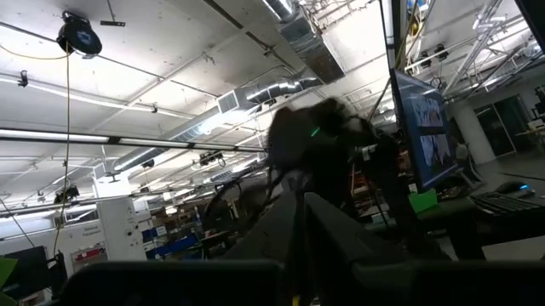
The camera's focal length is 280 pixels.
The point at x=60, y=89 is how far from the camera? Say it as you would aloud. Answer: two hundred fifty-five centimetres
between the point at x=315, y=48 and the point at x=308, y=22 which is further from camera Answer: the point at x=315, y=48
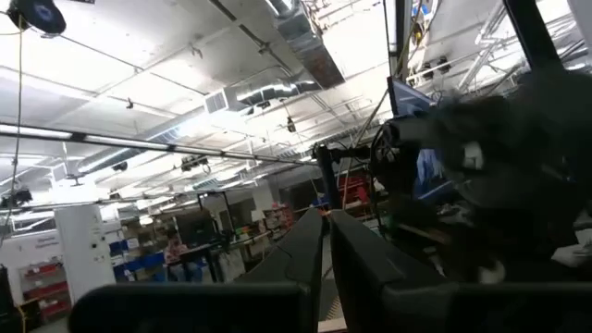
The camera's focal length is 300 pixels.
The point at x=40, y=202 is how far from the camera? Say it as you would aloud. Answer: four hundred eighteen centimetres
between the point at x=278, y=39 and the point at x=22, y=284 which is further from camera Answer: the point at x=22, y=284
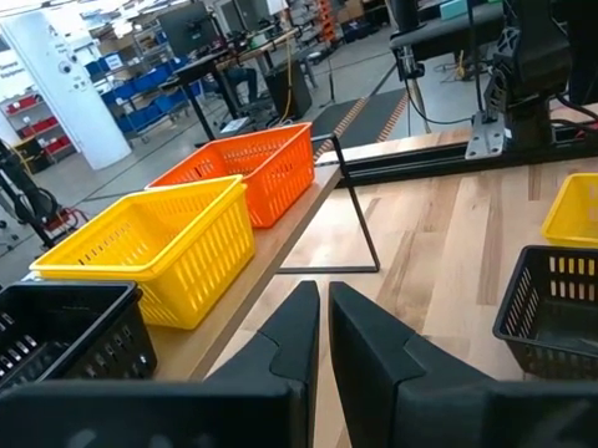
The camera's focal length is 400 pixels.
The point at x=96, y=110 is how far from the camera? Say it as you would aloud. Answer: four hundred twenty-three centimetres
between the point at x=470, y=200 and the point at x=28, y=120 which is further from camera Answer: the point at x=28, y=120
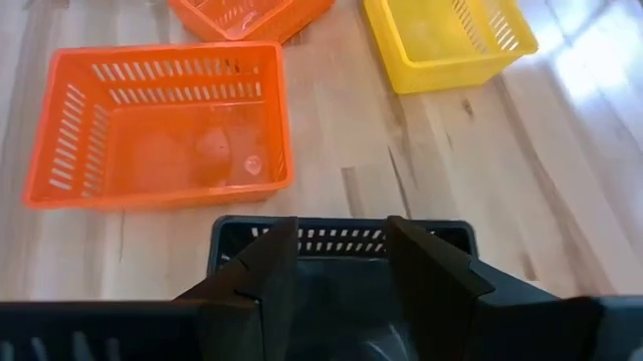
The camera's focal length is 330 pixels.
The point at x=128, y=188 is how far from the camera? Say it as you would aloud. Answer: twenty-four centimetres
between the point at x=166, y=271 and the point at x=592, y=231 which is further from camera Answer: the point at x=592, y=231
